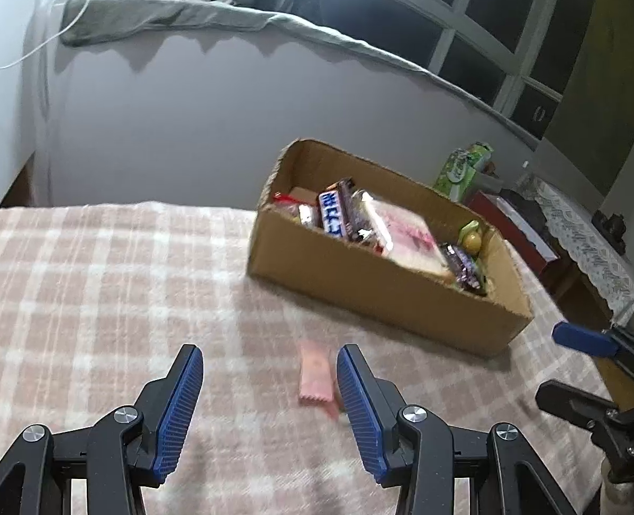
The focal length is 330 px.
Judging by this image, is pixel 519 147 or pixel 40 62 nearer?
pixel 40 62

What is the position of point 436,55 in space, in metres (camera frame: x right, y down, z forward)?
(0.692, -1.094, 1.454)

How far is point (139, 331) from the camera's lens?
18.1cm

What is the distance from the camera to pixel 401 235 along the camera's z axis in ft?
0.953

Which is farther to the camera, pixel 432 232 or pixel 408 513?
pixel 432 232

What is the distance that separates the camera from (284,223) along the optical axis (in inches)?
8.43

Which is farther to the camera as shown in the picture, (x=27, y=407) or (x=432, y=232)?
(x=432, y=232)

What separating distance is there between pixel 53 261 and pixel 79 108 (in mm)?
495

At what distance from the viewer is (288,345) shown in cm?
21.8

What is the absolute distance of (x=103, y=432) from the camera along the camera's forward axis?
0.059 m

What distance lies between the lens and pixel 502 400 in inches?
9.69

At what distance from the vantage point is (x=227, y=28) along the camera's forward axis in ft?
1.623

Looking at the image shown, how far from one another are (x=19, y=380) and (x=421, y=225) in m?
0.372

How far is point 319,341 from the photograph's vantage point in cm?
23.0

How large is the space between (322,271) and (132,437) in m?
0.183

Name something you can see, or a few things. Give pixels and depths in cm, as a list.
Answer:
- cardboard box (361, 281): 23.6 cm
- purple wrapper (467, 268): 33.4 cm
- worktop (12, 297): 15.0 cm
- pink packet (316, 378): 19.8 cm
- blue-and-white bar (332, 214): 24.9 cm

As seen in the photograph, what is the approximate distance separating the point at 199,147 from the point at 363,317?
55.9cm

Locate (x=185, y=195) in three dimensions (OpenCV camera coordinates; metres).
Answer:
(-0.304, -0.149, 0.710)
